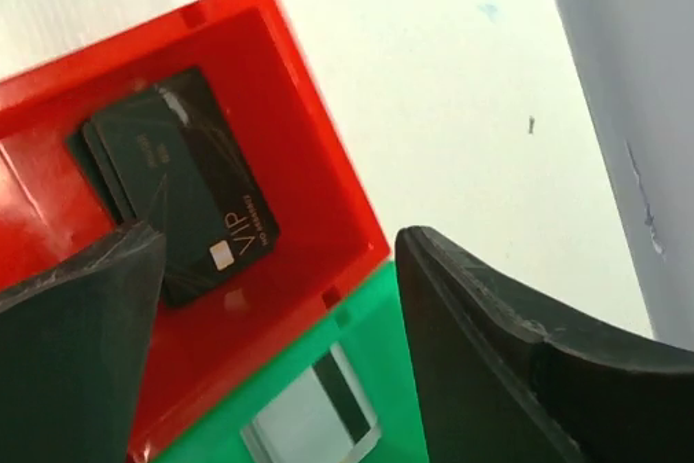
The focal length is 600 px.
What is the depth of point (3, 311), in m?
0.085
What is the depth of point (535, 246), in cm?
40.1
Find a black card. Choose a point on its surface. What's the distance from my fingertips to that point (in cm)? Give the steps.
Where the fingertips would meet: at (278, 235), depth ≈ 14.9 cm
Black card: at (184, 184), depth ≈ 25.4 cm
Forward = object depth − fingertip depth = 25.4 − 14.9 = 10.5 cm
Right of the fingertips ≈ -4.2 cm
Down from the fingertips ≈ -0.9 cm
Total distance = √(forward² + right² + down²) = √(10.5² + (-4.2)² + (-0.9)²) = 11.3 cm
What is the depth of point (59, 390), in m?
0.084
